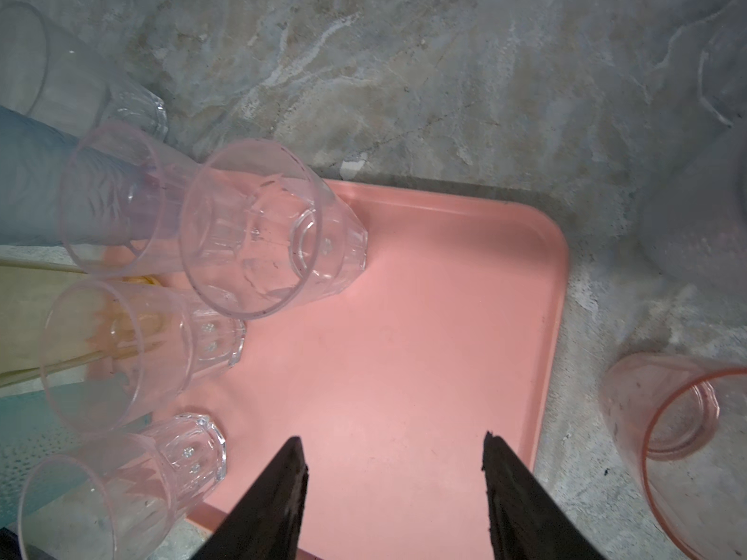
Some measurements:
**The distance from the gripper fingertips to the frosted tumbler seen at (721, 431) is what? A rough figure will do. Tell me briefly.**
Close to 21 cm.

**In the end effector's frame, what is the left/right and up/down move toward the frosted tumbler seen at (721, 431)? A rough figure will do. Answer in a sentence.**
Move 19 cm right and 7 cm down.

